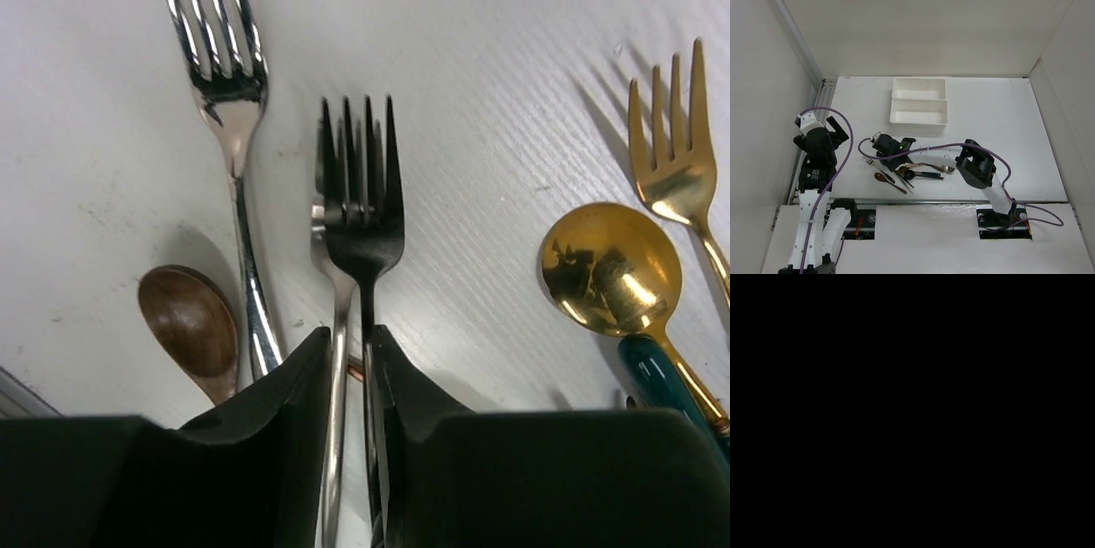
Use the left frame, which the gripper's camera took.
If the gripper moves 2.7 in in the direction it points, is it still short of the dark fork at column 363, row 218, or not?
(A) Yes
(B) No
(B)
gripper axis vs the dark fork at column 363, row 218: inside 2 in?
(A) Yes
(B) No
(A)
